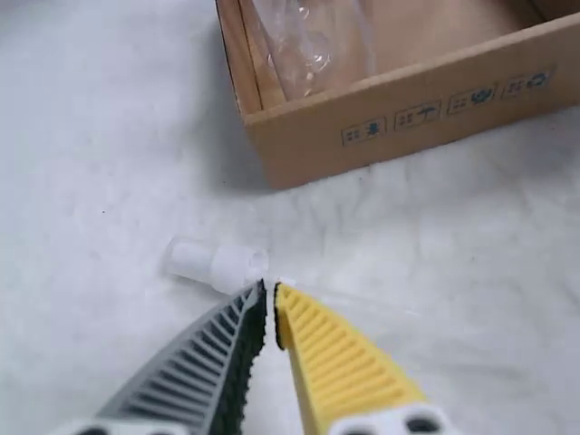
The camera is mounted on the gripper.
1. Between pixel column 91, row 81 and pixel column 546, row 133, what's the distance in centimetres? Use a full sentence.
Taking depth into account, pixel column 91, row 81 and pixel column 546, row 133 are 26.1 cm apart.
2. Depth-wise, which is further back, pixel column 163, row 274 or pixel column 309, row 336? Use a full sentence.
Given pixel column 163, row 274 and pixel column 309, row 336, the farther one from the lens is pixel column 163, row 274.
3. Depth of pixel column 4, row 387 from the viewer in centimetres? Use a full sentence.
Pixel column 4, row 387 sits 18.2 cm from the camera.
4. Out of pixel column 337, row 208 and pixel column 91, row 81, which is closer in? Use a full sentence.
Of pixel column 91, row 81 and pixel column 337, row 208, the one nearer the lens is pixel column 337, row 208.
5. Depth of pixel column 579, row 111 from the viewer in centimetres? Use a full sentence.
Looking through the camera, pixel column 579, row 111 is about 18.6 cm away.
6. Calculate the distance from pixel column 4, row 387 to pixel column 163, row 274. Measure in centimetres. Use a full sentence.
The distance of pixel column 4, row 387 from pixel column 163, row 274 is about 8.5 cm.
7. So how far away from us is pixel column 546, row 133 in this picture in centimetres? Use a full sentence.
The z-distance from the camera to pixel column 546, row 133 is 18.6 cm.
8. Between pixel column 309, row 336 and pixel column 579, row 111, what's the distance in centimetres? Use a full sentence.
The actual distance between pixel column 309, row 336 and pixel column 579, row 111 is close to 16.9 cm.
